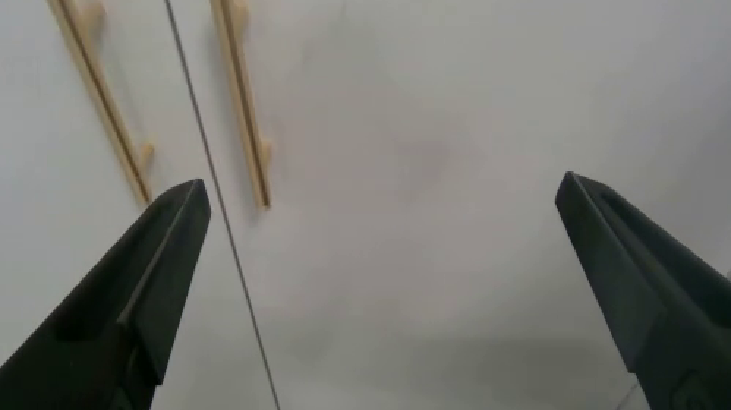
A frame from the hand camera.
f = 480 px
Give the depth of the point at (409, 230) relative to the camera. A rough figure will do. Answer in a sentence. From the viewpoint of this photo, the point at (409, 230) is 36 centimeters away.
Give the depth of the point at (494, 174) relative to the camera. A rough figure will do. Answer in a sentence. From the viewpoint of this photo, the point at (494, 174) is 32 centimeters away.
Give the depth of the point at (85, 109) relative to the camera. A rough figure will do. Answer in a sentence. From the viewpoint of this photo, the point at (85, 109) is 28 centimeters away.
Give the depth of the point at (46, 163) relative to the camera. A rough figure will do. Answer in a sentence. From the viewpoint of this photo, the point at (46, 163) is 31 centimeters away.
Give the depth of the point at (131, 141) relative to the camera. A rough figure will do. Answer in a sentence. From the viewpoint of this photo, the point at (131, 141) is 30 centimeters away.
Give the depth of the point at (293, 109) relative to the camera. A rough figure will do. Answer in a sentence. From the viewpoint of this photo, the point at (293, 109) is 28 centimeters away.
